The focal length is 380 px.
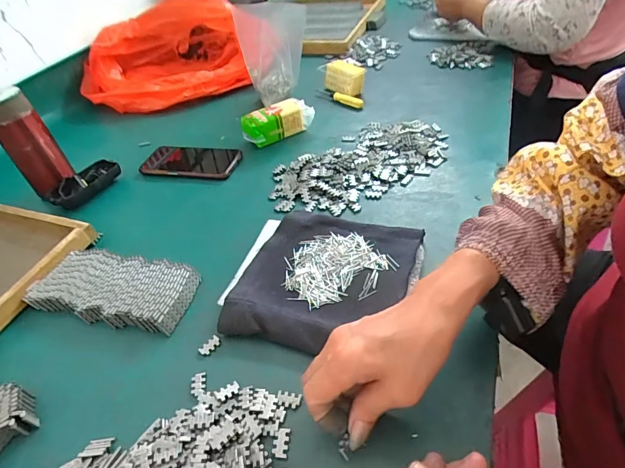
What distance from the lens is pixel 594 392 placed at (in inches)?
13.44

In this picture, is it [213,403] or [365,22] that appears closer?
[213,403]

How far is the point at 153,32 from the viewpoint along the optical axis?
35.47 inches

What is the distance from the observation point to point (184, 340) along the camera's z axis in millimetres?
391

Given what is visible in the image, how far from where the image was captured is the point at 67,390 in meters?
0.371

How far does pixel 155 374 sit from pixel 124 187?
1.159ft

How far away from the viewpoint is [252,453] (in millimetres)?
296

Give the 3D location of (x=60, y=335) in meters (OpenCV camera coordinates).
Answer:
(-0.276, 0.111, 0.417)

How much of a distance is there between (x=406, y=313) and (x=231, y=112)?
588mm

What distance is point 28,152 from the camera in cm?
56.1

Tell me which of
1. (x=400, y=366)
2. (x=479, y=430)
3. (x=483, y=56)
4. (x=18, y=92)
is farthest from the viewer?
(x=483, y=56)

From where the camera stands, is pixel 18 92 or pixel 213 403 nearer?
pixel 213 403

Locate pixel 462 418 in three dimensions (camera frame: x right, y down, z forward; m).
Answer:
(0.122, 0.150, 0.308)

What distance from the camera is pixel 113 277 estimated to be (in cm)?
44.1

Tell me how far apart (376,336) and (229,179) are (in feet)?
1.295

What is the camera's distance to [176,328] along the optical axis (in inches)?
15.80

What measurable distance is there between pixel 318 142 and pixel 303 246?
25.3 cm

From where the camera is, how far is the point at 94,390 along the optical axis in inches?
14.49

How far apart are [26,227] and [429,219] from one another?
1.842ft

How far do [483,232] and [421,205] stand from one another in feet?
0.615

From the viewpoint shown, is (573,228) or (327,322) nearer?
(573,228)

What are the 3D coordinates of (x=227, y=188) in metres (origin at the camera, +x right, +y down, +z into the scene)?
(-0.128, -0.069, 0.576)

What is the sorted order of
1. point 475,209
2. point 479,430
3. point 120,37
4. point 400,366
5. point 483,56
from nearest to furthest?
point 400,366 → point 479,430 → point 475,209 → point 483,56 → point 120,37
